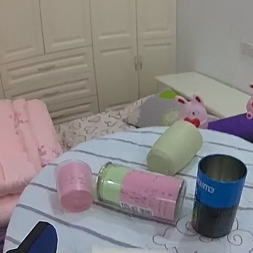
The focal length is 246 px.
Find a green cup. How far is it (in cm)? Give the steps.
Position in the image: (175, 148)
Endpoints: (159, 136), (188, 162)
Size in pixels = sqrt((188 - 159)^2 + (162 - 136)^2) = 39 px
Real size ≈ 7.3 cm
Depth = focal length * real size / size in pixels = 246 * 7.3 / 39 = 46.0 cm
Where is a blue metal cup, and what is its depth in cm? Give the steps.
Position in the image: (218, 196)
Endpoints: (194, 192), (239, 200)
Size in pixels = sqrt((239 - 194)^2 + (200 - 192)^2) = 46 px
Real size ≈ 6.0 cm
Depth = focal length * real size / size in pixels = 246 * 6.0 / 46 = 32.1 cm
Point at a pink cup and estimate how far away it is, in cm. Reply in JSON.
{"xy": [74, 186], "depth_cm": 36.7}
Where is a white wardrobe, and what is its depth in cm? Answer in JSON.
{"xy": [42, 3], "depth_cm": 146.2}
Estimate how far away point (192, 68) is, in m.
2.045
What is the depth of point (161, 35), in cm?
204.6
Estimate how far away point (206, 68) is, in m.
1.881
